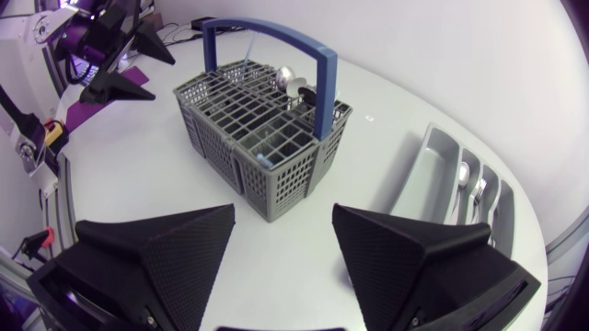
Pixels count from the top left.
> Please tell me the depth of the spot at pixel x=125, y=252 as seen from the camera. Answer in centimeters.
4 centimeters.
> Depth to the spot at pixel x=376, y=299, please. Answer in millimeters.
62 millimeters.
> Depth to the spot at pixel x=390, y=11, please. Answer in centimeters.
46 centimeters.
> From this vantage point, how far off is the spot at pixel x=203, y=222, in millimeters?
74 millimeters.
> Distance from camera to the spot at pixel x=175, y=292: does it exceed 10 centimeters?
Nope.
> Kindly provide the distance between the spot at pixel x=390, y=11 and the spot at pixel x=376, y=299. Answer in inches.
27 inches.
